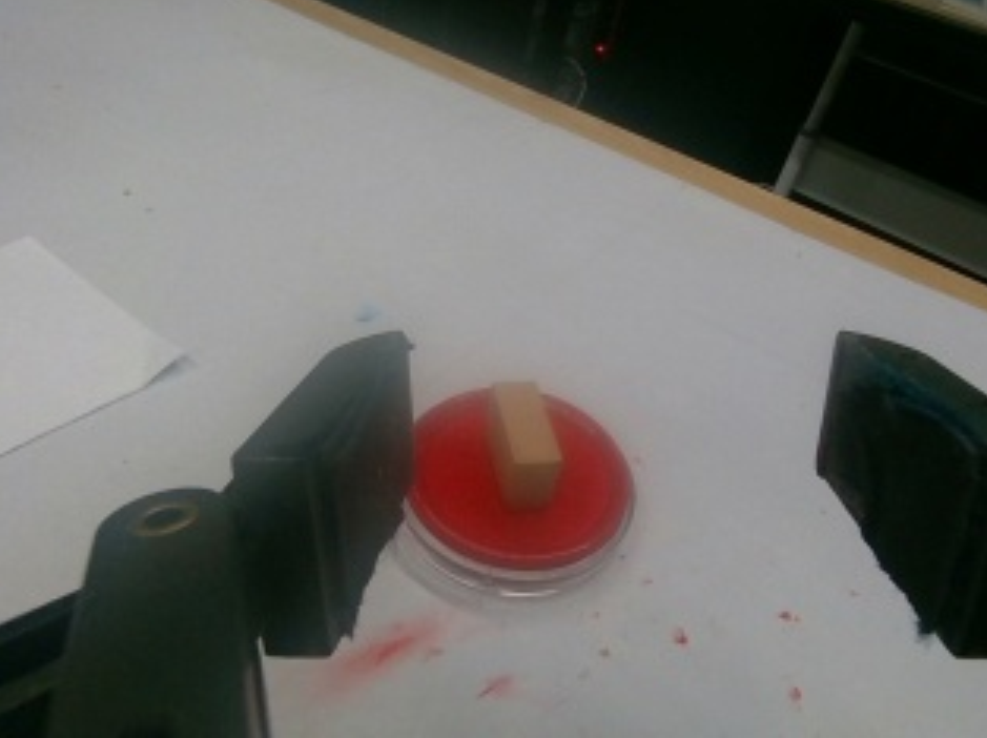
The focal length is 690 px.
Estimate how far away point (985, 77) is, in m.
1.44
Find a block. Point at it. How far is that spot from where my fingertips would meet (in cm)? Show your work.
Where the fingertips would meet: at (617, 399), depth ≈ 11.2 cm
Block: at (521, 446), depth ≈ 20.3 cm
Ahead = object depth − fingertip depth = 20.3 − 11.2 = 9.1 cm
Right of the fingertips ≈ -2.1 cm
Down from the fingertips ≈ 1.9 cm
Total distance = √(ahead² + right² + down²) = √(9.1² + (-2.1)² + 1.9²) = 9.5 cm
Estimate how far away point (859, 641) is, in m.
0.22
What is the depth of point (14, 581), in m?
0.18
